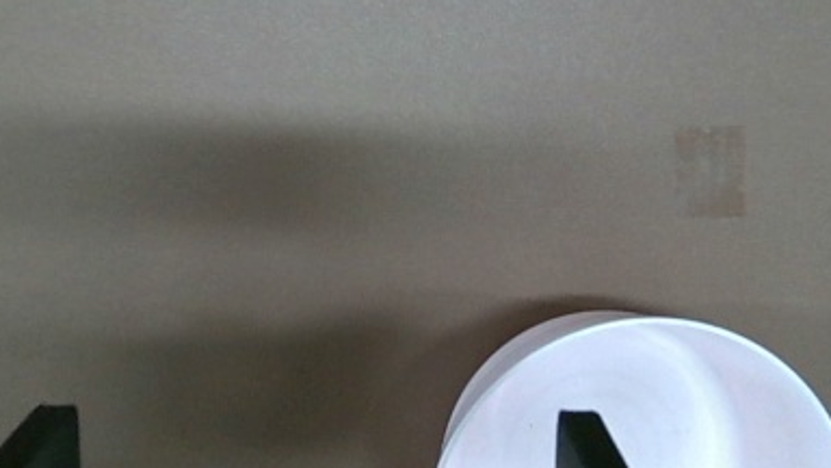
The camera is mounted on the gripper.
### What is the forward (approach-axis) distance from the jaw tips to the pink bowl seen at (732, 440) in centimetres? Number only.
9.5

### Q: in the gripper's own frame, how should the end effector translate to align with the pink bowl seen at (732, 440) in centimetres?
12.4 to the right / 5.0 down

